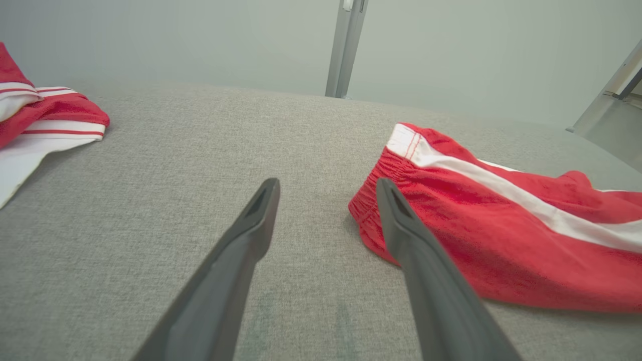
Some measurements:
From where this photo was taken, how far away is the garment at (501, 240)? Give it in inches. Leave out the unit.
5.9
From where this photo was taken, how far away is point (433, 301)? Give it in inches. Leave out the unit.
2.4
From where this photo was taken, how far away is point (194, 204)? Give it in inches. Leave out the unit.
7.4
From where this photo was taken, how far away is point (201, 137)? Give it in inches. Leave out the unit.
10.0
From where this photo was taken, how far away is point (180, 22)? Give it in inches. Leave out the unit.
22.3
